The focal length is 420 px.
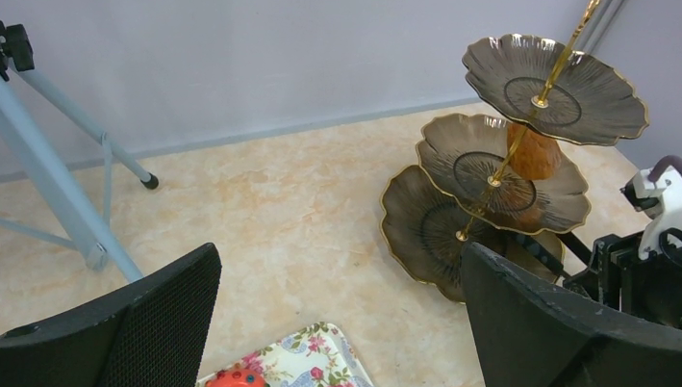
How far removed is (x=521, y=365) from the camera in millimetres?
99

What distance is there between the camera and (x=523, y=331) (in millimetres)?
98

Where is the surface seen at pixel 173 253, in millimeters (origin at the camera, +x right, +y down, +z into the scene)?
(-211, 76, 521)

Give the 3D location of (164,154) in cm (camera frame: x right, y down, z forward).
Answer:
(-27.5, -6.1, 64.8)

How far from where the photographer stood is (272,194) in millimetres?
602

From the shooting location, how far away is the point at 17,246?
50.4 cm

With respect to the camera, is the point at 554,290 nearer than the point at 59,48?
Yes

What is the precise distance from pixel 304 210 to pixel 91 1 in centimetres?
36.1

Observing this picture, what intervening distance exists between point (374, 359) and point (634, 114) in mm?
356

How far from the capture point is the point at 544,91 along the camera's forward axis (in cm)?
41.2

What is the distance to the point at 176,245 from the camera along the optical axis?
0.53m

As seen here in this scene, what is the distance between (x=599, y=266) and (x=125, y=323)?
1.373ft

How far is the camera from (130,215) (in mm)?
552

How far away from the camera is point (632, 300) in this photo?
0.36m

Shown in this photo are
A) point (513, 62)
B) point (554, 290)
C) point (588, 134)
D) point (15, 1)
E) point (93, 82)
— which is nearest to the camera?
point (554, 290)

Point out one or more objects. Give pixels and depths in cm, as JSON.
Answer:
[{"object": "floral tray", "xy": [319, 373], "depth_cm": 44.2}, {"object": "stand", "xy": [550, 89], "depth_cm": 41.7}]

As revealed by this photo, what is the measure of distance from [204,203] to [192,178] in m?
0.05

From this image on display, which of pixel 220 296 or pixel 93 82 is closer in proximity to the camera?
pixel 220 296
